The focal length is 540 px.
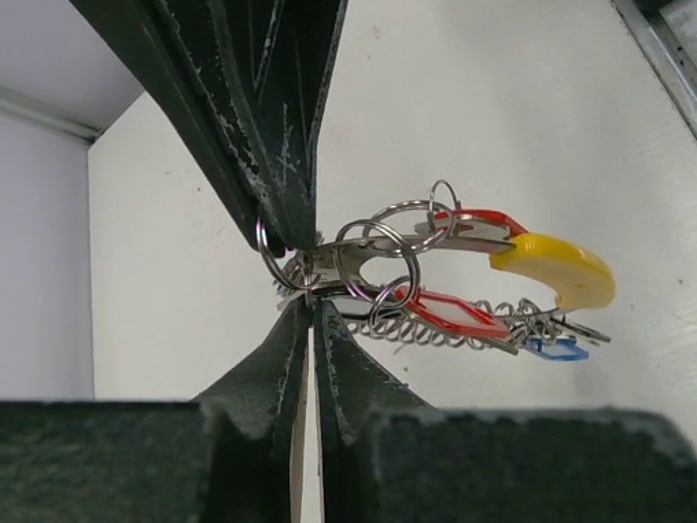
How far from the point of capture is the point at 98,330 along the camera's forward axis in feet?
2.343

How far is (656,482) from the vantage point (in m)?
0.033

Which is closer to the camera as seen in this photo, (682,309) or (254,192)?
(254,192)

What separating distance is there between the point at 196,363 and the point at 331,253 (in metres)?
0.467

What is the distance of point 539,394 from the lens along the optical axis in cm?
35.7

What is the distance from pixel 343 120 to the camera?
19.80 inches

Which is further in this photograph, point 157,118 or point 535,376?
point 157,118

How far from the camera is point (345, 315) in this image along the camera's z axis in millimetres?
153

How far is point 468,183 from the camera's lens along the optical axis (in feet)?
1.359

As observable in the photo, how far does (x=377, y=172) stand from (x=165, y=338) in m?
0.326

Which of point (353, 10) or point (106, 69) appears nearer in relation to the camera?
point (353, 10)

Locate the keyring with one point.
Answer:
(445, 328)

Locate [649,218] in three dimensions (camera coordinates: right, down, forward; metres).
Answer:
(0.182, -0.026, 0.335)

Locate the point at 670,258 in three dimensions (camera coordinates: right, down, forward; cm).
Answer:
(18.8, -0.2, 32.6)

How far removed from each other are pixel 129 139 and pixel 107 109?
0.457 ft

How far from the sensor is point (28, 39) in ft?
2.279

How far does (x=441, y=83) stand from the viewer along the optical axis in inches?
17.50

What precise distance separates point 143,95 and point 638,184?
25.86 inches
